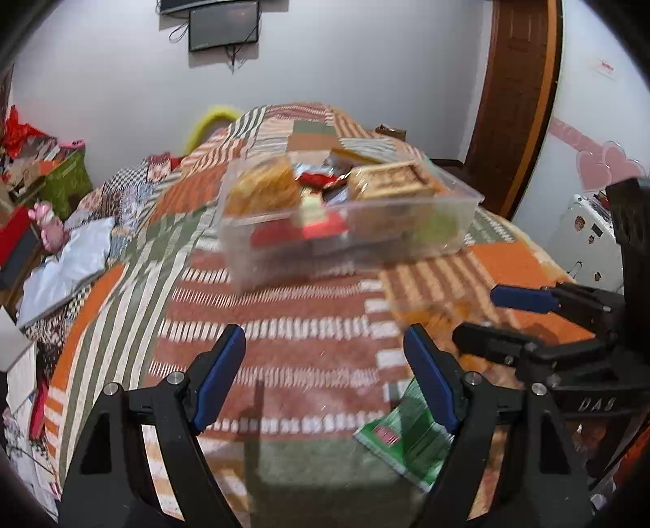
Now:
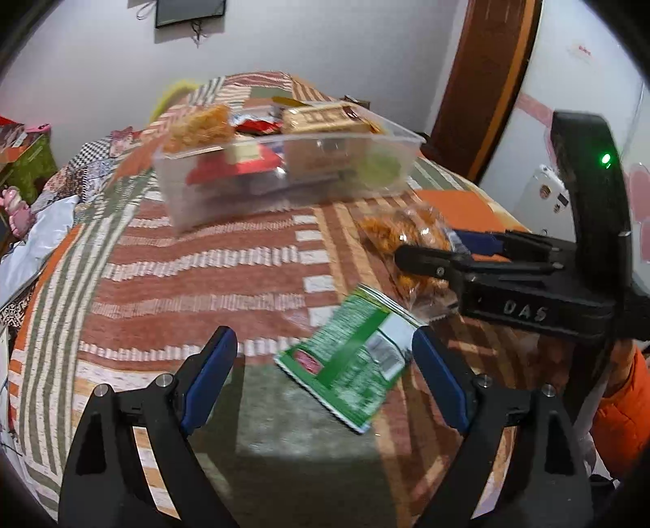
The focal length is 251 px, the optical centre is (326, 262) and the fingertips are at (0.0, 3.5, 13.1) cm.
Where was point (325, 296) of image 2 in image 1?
[397, 371]
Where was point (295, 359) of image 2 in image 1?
[375, 433]
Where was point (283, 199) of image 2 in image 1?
[347, 261]
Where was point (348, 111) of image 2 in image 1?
[414, 172]
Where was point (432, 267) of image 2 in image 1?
[500, 354]
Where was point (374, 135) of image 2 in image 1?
[437, 197]
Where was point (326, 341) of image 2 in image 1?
[403, 416]
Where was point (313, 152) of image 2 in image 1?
[380, 218]
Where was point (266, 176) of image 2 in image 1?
[331, 239]
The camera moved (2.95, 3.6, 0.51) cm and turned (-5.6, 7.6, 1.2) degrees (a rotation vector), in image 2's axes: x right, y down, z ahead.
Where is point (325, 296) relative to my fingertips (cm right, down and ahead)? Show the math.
Same point in image 1: (397, 371)
Lens distortion: too large to triangulate
Estimated depth ≈ 16.3 cm
Right of the camera = (x - centre x) × depth / focal length = (325 - 326) × 16.3 / 251 = -0.1 cm
Down from the camera = (y - centre y) × depth / focal length = (296 - 262) × 16.3 / 251 = 2.2 cm
Offset = (right, down, depth) - fingertips = (-0.1, 2.2, 16.3) - (0.0, 3.5, 13.1) = (-0.1, -1.3, 3.2) cm
Is that point where the fingertips would close? no
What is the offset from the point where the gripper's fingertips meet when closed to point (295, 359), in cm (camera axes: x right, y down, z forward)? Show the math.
Same point in image 1: (375, 433)
Lens distortion: too large to triangulate
Estimated depth ≈ 12.2 cm
Right of the camera ≈ -1.6 cm
Down from the camera ≈ 5.0 cm
Offset = (right, down, depth) - fingertips = (-1.6, 5.0, 12.2) - (0.0, 3.5, 13.1) = (-1.6, 1.5, -0.9) cm
Is that point where the fingertips would close? maybe
